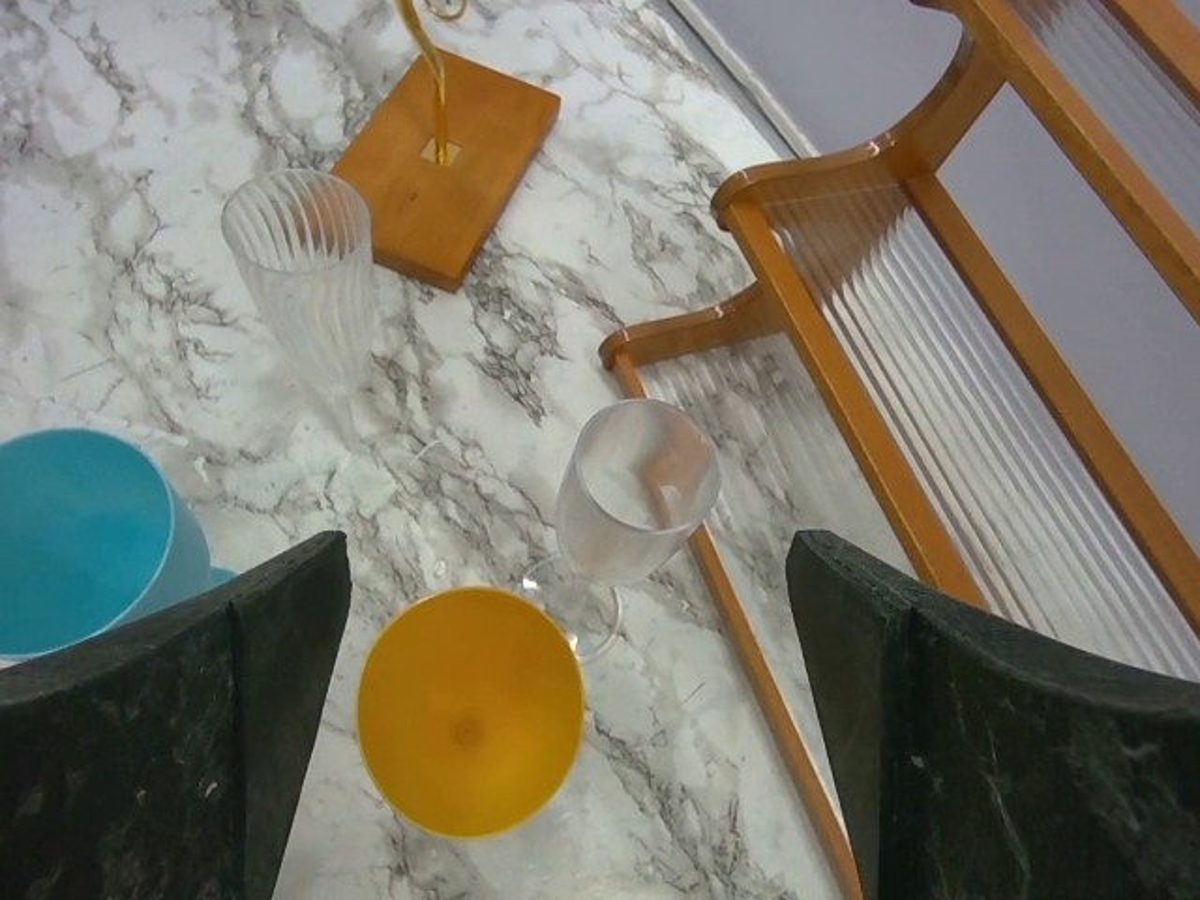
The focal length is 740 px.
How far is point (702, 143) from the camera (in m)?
0.649
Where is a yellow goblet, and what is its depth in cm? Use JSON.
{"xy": [473, 683], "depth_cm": 34.5}
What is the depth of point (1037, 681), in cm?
7.1
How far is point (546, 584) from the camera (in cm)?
45.2
